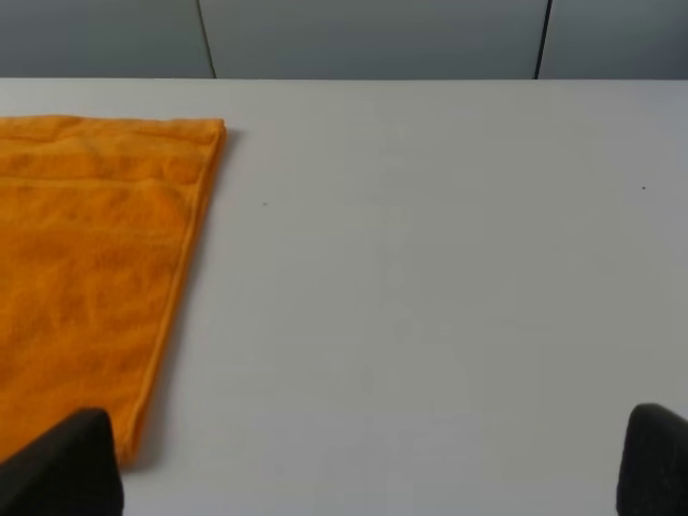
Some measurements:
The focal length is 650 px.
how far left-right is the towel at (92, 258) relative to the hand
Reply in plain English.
Seen from the wrist camera, the towel at (92, 258) is offset from the fingertips by 18.2 centimetres to the left.
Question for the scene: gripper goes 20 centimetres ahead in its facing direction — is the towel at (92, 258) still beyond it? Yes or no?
Yes.
